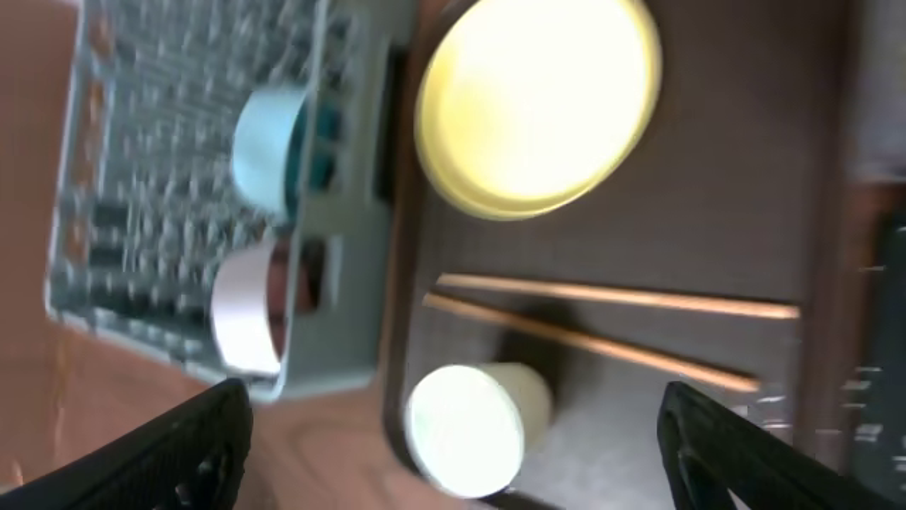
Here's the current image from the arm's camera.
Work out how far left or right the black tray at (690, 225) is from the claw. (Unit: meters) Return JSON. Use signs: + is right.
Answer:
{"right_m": 0.154}
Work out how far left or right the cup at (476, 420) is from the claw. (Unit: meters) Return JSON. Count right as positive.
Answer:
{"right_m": 0.016}
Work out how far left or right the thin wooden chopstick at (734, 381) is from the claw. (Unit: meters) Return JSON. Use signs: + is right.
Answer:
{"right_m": 0.171}
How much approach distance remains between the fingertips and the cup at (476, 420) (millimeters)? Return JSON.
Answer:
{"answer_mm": 135}
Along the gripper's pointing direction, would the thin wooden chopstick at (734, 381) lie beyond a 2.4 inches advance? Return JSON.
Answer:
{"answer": true}
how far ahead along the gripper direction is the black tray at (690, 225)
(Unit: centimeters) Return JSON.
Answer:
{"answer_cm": 20.4}
